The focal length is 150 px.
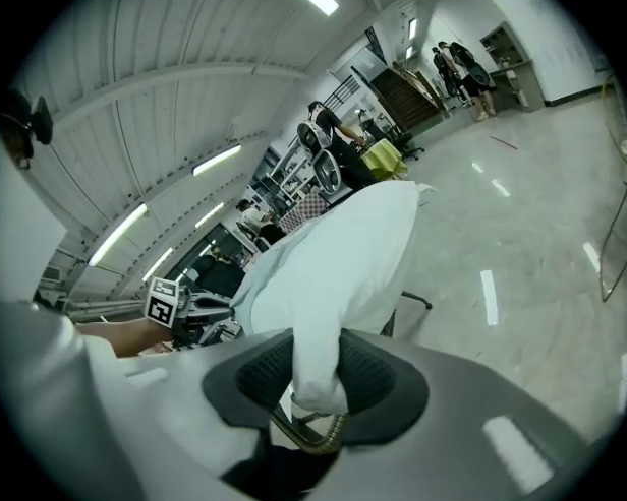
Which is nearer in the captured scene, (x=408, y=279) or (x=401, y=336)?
(x=401, y=336)

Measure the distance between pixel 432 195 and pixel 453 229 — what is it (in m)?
0.642

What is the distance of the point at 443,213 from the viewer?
1.073m

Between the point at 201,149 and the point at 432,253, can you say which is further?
the point at 201,149

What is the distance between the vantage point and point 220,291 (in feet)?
4.175

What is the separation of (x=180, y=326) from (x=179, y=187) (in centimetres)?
375.0

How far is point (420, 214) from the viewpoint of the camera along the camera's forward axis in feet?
4.232

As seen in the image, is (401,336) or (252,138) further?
(252,138)

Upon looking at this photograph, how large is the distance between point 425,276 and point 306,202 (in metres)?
2.363

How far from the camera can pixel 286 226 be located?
3190 mm

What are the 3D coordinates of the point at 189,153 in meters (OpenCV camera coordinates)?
(-2.260, -1.779, 2.096)

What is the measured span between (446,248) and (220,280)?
193.6cm

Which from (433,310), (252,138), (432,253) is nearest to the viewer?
(433,310)

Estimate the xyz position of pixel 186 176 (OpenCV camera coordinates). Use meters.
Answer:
(-2.387, -1.412, 2.259)

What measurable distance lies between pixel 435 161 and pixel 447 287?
2158 millimetres

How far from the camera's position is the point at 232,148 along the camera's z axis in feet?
8.395

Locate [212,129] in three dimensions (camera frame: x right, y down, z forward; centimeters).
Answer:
(-183.9, -220.6, 207.2)

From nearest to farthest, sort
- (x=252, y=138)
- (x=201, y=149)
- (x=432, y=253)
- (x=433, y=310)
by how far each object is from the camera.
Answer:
1. (x=433, y=310)
2. (x=432, y=253)
3. (x=201, y=149)
4. (x=252, y=138)

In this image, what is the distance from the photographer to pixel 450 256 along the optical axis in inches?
31.54

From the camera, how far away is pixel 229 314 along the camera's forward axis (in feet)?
1.030

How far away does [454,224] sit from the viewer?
921 millimetres

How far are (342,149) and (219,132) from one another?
8.828 ft

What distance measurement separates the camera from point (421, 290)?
824mm
